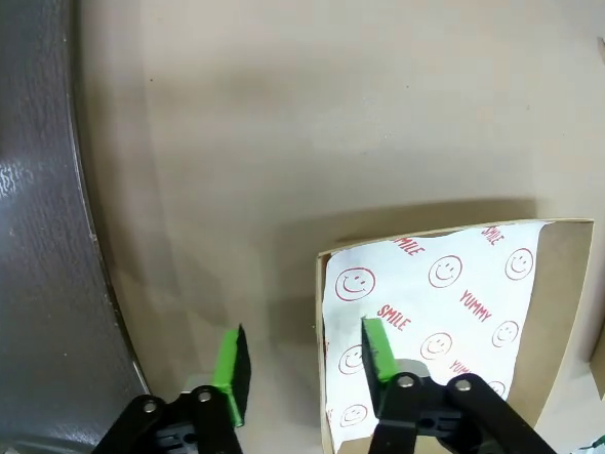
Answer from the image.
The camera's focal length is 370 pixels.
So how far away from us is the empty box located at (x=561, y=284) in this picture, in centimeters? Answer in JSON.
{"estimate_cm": 15.7}

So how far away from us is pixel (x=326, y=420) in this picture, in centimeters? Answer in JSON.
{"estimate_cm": 17.3}

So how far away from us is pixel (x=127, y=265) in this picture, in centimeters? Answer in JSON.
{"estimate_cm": 15.4}

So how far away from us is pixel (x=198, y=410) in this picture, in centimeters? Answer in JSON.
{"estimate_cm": 8.9}

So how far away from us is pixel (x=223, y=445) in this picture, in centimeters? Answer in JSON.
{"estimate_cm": 7.5}

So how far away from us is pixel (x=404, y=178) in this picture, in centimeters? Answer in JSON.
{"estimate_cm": 15.3}

